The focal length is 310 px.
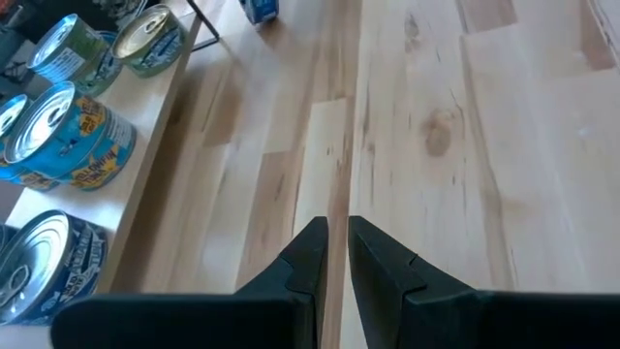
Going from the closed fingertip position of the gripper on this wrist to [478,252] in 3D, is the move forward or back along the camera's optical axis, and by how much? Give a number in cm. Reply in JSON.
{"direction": "forward", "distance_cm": 7.7}

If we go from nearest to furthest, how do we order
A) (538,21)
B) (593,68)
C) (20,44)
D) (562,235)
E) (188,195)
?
(562,235) < (593,68) < (538,21) < (188,195) < (20,44)

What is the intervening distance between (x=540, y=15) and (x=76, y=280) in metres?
0.41

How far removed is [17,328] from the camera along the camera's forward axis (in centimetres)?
24.7

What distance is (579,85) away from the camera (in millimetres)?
206

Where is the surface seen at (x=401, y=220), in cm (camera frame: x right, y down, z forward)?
(6.1, 2.9, 21.4)

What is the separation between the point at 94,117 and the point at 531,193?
345 mm

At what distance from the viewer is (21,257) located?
244mm

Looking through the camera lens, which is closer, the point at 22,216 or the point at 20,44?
the point at 22,216

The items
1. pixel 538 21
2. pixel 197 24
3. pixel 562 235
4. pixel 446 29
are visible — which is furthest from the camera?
pixel 197 24

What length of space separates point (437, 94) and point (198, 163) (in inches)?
9.47

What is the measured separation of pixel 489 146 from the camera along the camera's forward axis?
21.2 cm

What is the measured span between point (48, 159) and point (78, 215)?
0.206ft

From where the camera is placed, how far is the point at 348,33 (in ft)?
1.08

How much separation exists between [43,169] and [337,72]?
0.28 metres

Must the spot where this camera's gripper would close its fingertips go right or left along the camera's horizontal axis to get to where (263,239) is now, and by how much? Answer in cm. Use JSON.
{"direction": "left", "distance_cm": 4.9}

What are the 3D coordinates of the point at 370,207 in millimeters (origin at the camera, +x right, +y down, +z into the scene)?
(42, 22, 228)

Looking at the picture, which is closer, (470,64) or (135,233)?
(470,64)

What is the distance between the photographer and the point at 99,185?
0.30 m

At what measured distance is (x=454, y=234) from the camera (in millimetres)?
196

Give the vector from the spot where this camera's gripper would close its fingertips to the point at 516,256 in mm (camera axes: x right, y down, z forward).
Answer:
(106, 26, 67)

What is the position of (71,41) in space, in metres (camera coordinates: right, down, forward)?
(-0.281, -0.159, 0.362)

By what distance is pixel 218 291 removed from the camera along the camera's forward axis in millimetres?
248

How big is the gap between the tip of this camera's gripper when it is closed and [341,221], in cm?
12.4

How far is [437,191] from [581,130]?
93 mm

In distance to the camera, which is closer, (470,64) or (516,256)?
(516,256)

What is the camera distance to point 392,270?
0.07m
